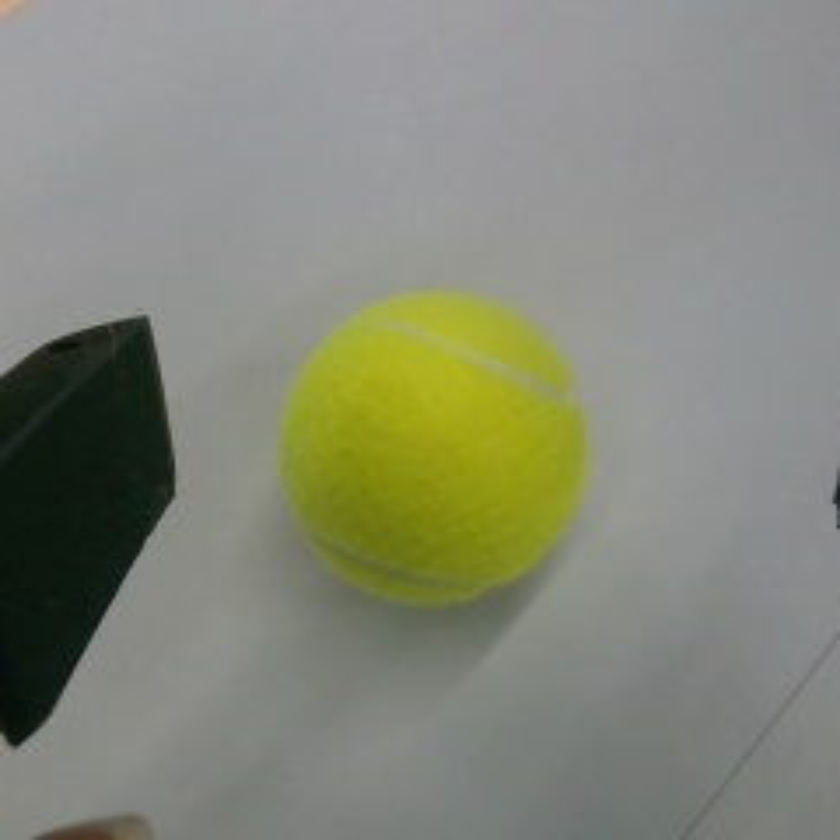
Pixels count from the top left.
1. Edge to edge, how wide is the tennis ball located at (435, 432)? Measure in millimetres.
60 millimetres
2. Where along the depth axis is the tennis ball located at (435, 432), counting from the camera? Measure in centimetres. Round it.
14 centimetres
